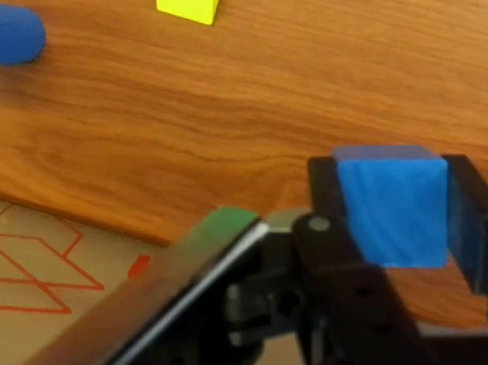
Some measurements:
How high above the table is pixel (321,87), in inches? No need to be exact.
0
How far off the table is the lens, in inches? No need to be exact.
12
